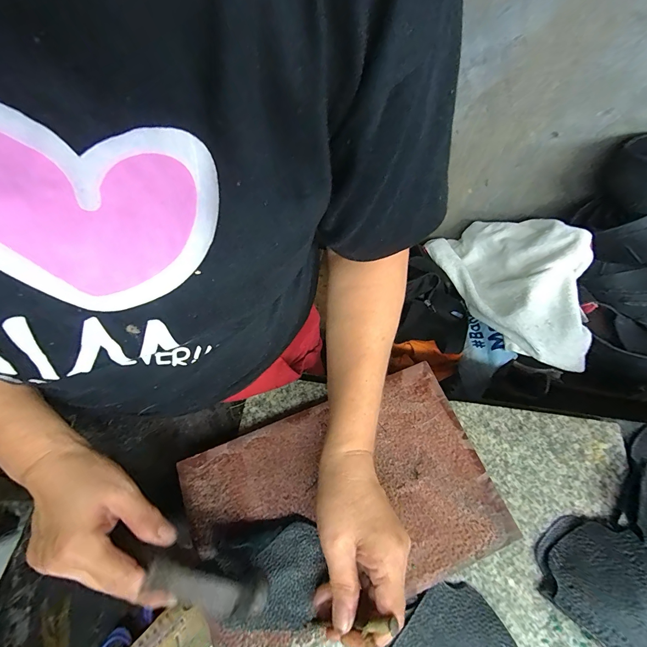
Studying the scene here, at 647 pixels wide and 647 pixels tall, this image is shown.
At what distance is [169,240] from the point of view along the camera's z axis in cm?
17.4

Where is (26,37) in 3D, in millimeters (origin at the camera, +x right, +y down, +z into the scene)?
(-98, -94, 111)

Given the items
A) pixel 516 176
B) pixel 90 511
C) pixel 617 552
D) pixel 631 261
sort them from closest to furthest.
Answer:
1. pixel 90 511
2. pixel 617 552
3. pixel 631 261
4. pixel 516 176

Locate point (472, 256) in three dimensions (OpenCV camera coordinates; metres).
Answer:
(0.314, -0.142, 0.713)

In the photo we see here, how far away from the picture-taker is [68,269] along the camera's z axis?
17.5 cm

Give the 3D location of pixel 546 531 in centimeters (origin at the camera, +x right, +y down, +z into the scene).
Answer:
(21.3, 19.8, 32.2)

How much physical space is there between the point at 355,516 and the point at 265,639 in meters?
0.139

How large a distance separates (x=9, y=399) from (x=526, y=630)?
468mm

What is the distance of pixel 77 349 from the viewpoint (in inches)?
8.27

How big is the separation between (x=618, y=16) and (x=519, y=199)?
31.3cm

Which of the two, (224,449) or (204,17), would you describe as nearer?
(204,17)

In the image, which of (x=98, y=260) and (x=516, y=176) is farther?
(x=516, y=176)

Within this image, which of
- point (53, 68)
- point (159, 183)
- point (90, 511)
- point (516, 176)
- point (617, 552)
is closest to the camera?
point (53, 68)

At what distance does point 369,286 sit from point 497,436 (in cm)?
21.8

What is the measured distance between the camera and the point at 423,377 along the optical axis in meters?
0.369

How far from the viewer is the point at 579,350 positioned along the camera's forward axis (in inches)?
20.95

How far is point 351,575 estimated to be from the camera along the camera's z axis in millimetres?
240

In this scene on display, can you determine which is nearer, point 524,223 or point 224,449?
point 224,449

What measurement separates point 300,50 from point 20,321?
0.199m

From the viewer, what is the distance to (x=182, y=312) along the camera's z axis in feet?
0.653

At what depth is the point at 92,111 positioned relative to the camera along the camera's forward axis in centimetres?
12.9

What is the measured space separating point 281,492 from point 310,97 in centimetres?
31.5

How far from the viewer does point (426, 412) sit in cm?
35.4
